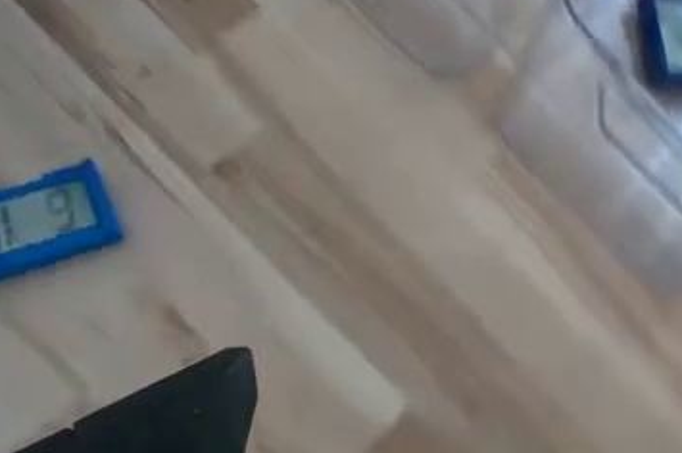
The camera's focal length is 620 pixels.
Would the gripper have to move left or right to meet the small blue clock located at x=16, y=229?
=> left
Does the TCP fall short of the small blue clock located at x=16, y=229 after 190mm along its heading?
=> No.
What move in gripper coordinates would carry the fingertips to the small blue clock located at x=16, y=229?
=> 183mm to the left; 21mm down; 144mm forward.
